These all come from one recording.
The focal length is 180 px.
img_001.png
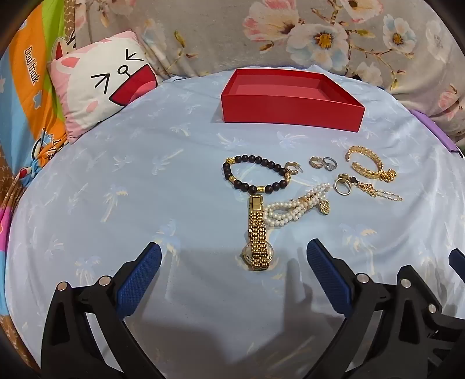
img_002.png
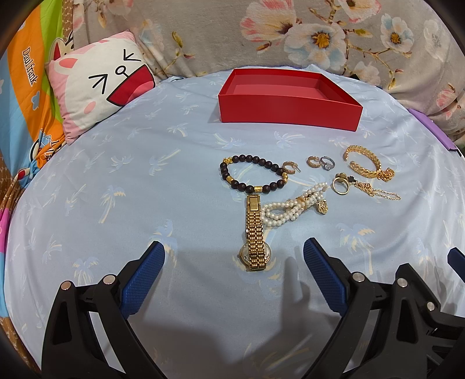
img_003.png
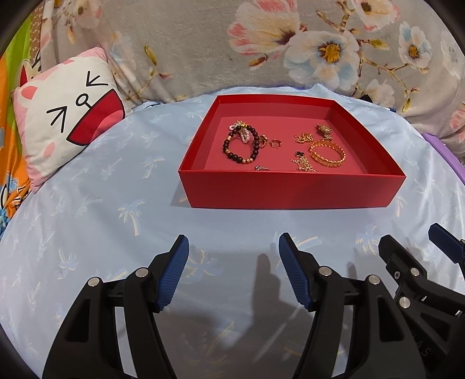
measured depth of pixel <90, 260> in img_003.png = 131 mm
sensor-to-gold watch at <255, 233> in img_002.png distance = 134 mm
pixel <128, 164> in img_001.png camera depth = 224 mm
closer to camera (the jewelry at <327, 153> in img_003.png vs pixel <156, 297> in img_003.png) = pixel <156, 297> in img_003.png
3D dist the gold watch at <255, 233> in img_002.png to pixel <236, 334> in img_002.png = 77 mm
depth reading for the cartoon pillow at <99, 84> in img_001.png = 336 mm
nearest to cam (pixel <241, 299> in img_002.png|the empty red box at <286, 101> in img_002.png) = pixel <241, 299> in img_002.png
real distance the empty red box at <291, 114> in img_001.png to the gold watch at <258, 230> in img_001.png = 200 mm
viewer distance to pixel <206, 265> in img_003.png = 136 mm
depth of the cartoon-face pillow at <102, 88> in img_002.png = 347 mm
